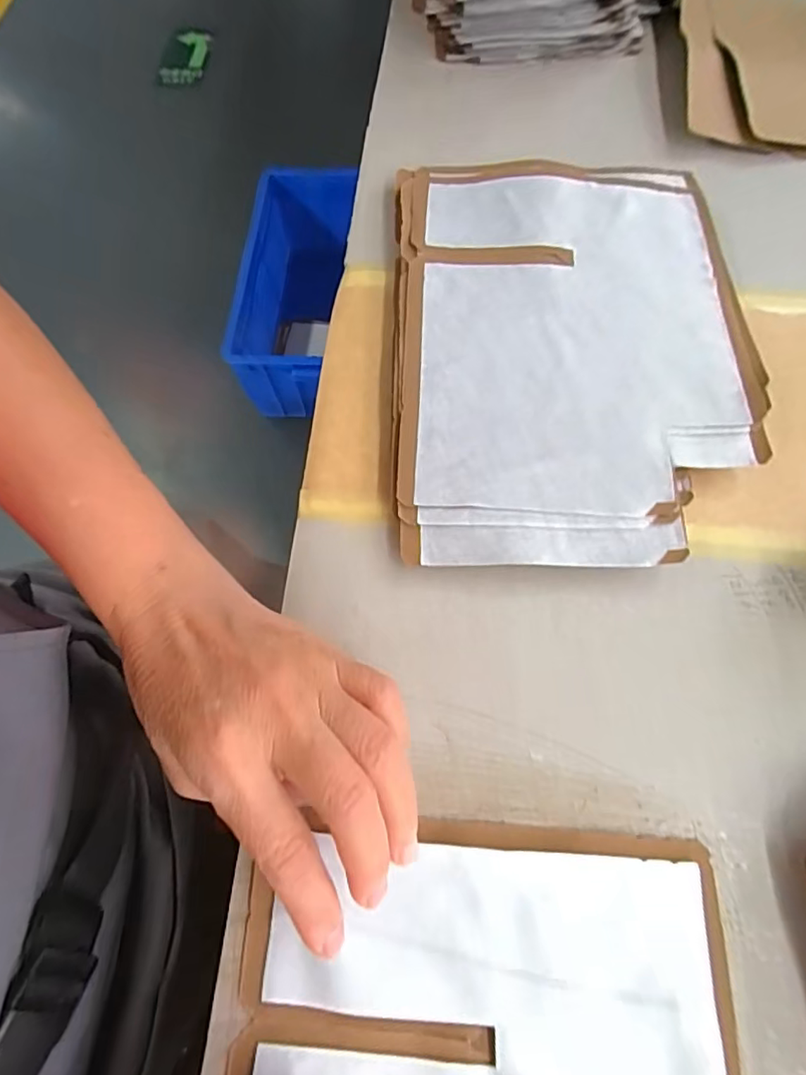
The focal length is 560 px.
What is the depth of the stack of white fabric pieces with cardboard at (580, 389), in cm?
32.7
